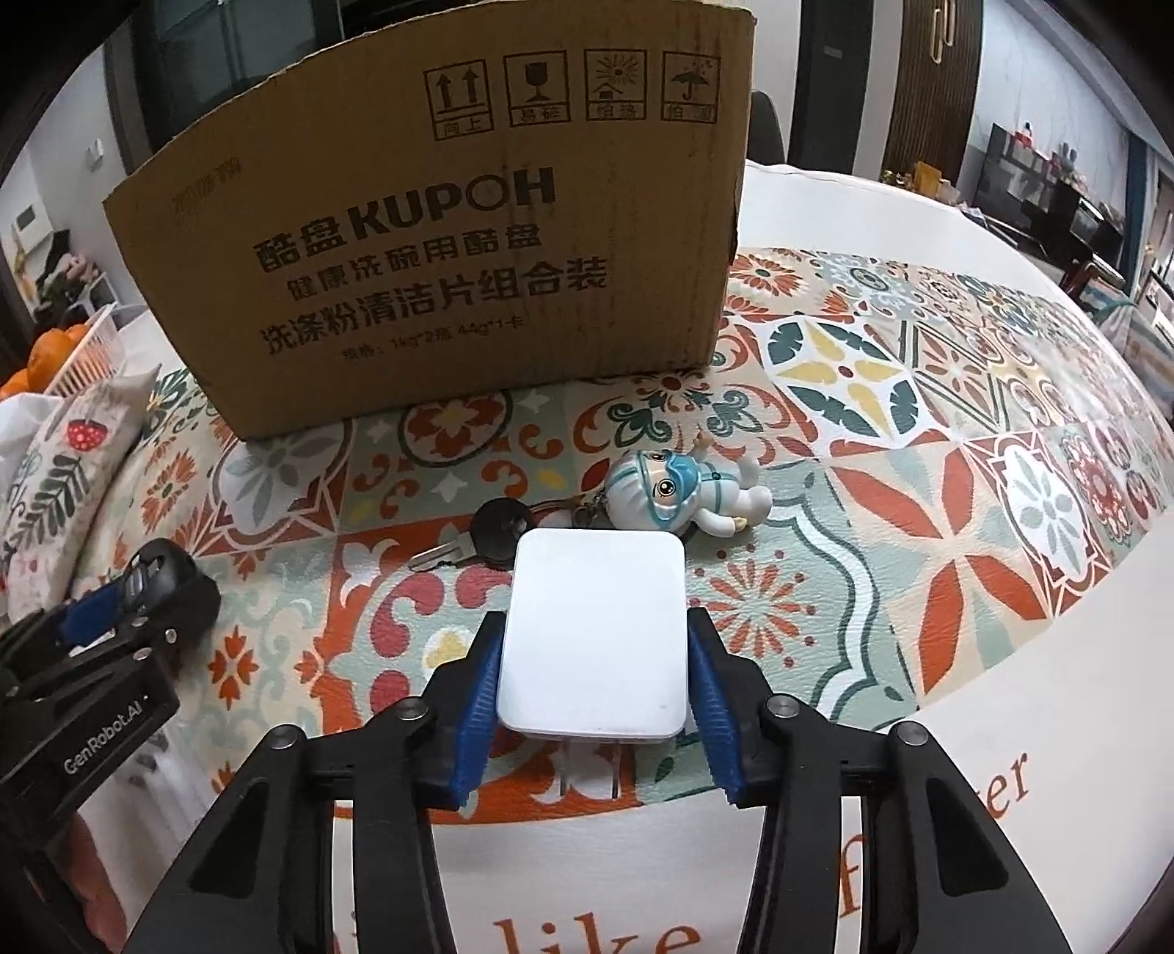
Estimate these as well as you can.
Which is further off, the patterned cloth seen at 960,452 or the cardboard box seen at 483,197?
The patterned cloth.
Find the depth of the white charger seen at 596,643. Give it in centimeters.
10.2 centimetres.
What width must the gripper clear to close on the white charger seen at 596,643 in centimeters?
4.3 centimetres.
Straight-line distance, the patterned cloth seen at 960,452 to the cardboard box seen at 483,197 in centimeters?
22.0 centimetres.
